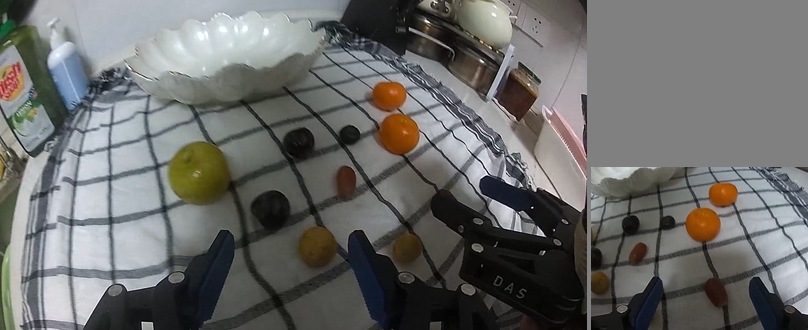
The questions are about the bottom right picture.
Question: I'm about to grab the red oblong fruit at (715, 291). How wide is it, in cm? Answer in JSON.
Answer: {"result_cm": 1.9}

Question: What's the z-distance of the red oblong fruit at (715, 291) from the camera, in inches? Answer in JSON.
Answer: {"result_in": 5.5}

